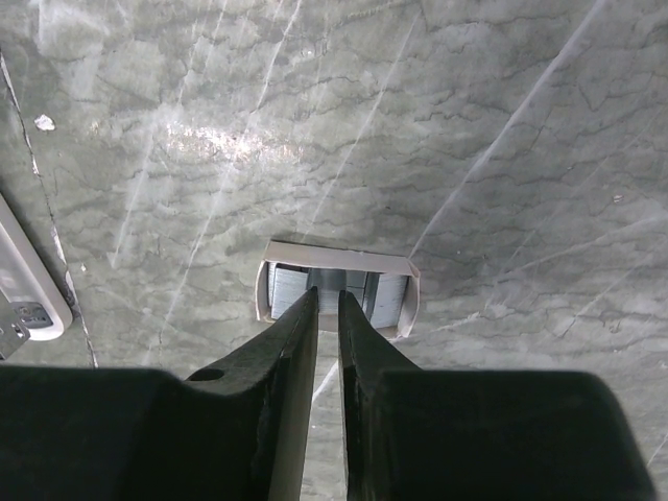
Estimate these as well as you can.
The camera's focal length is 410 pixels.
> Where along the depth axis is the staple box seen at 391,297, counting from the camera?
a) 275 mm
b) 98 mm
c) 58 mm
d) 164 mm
d
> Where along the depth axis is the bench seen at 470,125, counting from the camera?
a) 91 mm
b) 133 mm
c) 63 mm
b
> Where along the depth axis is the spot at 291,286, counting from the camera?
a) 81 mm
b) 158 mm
b
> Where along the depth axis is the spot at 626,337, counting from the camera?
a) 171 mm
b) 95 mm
a
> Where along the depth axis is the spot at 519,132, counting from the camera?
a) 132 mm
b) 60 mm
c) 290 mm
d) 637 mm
a
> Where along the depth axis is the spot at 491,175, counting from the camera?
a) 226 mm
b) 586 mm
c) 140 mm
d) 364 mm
c
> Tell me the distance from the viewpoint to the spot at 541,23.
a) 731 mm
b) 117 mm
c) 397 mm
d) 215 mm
b
